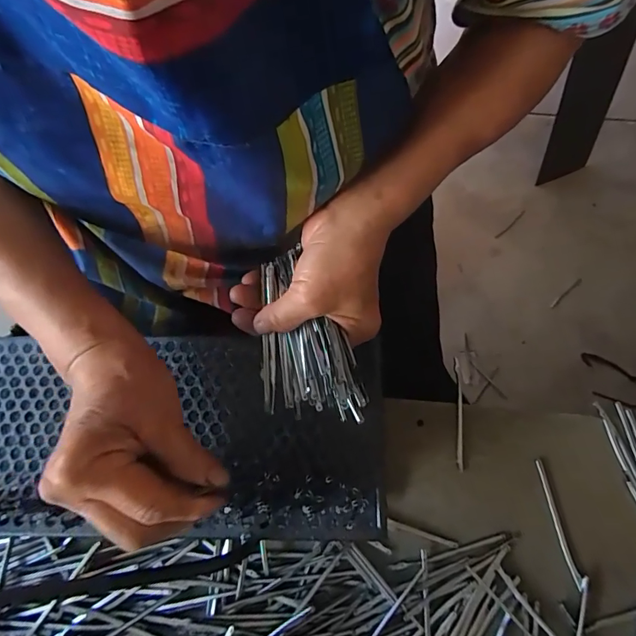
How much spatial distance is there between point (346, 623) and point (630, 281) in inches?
40.94

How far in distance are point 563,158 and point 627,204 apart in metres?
0.290

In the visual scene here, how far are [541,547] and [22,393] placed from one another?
1.468ft

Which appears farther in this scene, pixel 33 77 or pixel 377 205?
pixel 377 205

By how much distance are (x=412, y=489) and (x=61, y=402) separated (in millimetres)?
302

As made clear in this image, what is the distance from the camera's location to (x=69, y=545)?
1.363 feet

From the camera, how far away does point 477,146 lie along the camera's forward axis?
0.271 metres

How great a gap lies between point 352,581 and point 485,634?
11.4cm

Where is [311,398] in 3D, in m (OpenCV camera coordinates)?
(-0.003, 0.051, 0.285)

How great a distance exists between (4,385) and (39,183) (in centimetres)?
19.1

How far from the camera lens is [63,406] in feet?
1.171

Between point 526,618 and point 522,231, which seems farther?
point 522,231

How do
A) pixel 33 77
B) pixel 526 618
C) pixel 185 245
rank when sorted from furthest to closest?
1. pixel 526 618
2. pixel 185 245
3. pixel 33 77

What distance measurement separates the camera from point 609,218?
1.046 metres

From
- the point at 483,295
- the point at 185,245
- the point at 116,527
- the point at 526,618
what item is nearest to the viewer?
the point at 116,527

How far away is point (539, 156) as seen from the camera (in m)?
0.955

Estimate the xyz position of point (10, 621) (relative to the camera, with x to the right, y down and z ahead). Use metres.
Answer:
(-0.251, 0.246, 0.397)

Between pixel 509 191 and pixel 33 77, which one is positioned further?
pixel 509 191

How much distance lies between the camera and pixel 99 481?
22.4 centimetres

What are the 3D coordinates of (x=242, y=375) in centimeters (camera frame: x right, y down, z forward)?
(-5.6, 4.2, 33.5)

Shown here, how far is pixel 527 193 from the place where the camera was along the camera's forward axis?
98.6 cm

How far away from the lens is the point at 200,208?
0.258 metres

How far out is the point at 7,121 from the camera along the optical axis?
201 mm
